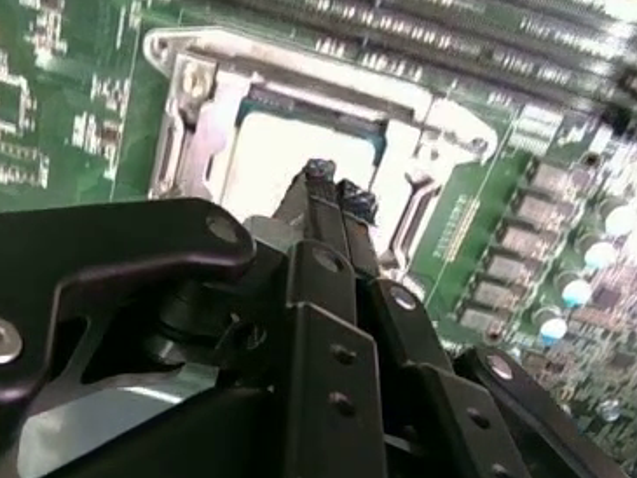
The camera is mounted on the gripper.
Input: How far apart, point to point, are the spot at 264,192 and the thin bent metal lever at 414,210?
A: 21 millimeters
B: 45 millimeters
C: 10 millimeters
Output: B: 45 millimeters
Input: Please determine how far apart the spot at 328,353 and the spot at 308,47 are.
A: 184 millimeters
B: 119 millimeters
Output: B: 119 millimeters
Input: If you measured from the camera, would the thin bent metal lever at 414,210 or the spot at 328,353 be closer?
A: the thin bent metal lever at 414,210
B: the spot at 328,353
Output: B: the spot at 328,353
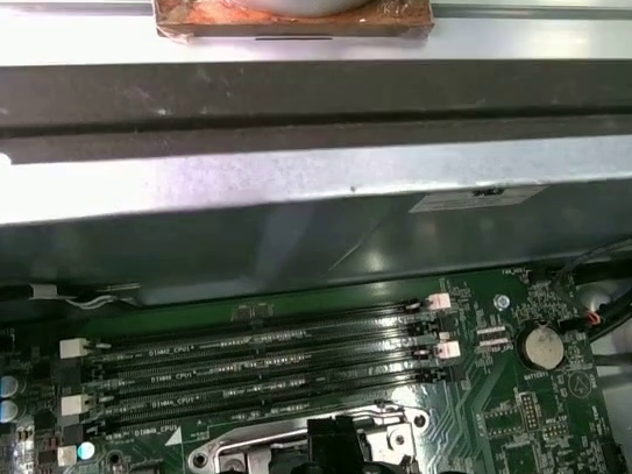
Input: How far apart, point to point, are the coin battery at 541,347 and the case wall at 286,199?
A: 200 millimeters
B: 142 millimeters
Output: A: 200 millimeters
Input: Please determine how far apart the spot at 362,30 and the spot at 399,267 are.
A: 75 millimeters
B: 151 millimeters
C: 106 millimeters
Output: B: 151 millimeters
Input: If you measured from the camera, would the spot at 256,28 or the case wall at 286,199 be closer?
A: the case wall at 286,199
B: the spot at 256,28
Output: A: the case wall at 286,199
